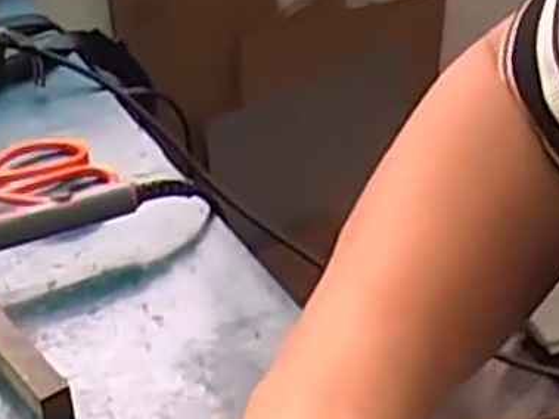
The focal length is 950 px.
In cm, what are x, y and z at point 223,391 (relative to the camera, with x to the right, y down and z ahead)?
(-2.5, 8.3, 42.9)

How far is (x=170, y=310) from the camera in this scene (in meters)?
0.471

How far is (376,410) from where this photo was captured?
0.885 feet

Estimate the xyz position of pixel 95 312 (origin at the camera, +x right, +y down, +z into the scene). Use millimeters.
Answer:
(-93, 52, 472)

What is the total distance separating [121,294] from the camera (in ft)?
1.609

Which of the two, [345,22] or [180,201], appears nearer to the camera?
[180,201]

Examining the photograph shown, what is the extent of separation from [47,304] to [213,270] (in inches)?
3.50

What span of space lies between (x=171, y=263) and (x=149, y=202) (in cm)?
3.6

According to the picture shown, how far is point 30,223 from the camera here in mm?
479

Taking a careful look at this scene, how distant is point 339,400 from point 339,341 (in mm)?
28

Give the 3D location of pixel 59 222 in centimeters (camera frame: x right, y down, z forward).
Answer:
(-11.5, 0.6, 48.8)

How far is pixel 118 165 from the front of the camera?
57.3 centimetres

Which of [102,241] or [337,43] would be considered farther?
[337,43]

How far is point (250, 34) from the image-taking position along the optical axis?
0.944m

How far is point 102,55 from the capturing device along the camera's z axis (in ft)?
2.640

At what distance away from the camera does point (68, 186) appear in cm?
55.3

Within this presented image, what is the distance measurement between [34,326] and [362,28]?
58.9cm

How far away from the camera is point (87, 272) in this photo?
50.9 centimetres

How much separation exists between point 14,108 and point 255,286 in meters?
0.243

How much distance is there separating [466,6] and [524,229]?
0.729 m
